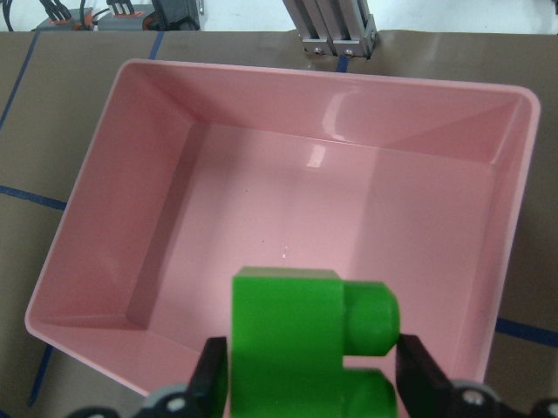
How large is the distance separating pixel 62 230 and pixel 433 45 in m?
0.360

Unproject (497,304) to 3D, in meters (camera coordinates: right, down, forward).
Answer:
(0.111, 0.049, 0.207)

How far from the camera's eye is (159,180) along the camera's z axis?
1.380 ft

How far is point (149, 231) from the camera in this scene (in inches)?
16.56

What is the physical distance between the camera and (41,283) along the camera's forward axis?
33.0 cm

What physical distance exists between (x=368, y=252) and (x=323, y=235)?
4.2 centimetres

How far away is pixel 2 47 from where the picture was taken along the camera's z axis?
24.62 inches

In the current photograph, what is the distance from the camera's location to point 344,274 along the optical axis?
340 mm

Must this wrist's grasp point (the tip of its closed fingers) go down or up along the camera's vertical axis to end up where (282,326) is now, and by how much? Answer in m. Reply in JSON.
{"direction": "up", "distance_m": 0.019}

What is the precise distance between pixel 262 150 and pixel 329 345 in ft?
0.940

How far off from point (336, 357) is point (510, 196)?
0.160 meters

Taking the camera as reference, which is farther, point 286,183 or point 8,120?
point 8,120

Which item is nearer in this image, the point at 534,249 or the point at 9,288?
the point at 534,249

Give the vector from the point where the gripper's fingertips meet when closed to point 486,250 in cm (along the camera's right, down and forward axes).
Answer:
(13.0, -2.9, 11.8)

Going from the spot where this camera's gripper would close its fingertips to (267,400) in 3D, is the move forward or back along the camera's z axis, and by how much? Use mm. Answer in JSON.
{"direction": "back", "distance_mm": 28}

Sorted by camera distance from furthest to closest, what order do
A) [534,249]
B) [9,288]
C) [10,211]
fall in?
[10,211], [9,288], [534,249]

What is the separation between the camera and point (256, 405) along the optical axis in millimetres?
131

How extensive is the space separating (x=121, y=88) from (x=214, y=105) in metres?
0.083

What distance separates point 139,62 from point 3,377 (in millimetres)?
387

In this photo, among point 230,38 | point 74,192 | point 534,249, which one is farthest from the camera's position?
point 230,38

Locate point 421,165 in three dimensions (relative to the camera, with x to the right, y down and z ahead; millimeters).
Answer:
(117, -36, 338)

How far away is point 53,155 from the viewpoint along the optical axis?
1.696 ft

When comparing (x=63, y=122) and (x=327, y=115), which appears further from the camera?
(x=63, y=122)

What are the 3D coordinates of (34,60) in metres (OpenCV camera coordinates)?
(-0.357, -0.215, 0.584)

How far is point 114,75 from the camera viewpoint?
1.679ft

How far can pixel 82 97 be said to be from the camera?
1.719ft

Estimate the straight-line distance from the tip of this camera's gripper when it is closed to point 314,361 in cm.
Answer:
2.8
